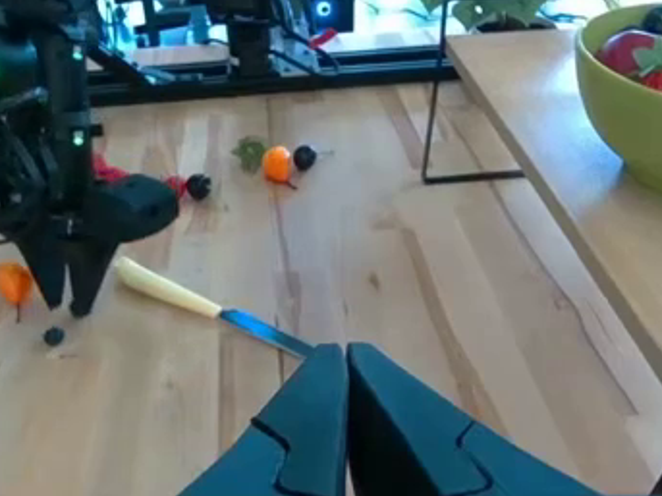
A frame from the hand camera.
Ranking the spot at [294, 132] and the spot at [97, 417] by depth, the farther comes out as the spot at [294, 132].
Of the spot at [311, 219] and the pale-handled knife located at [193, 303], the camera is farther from the spot at [311, 219].
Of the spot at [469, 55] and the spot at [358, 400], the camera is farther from the spot at [469, 55].
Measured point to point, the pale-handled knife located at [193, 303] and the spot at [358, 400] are 414 millimeters apart.
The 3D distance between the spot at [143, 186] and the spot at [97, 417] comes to 162 millimeters.
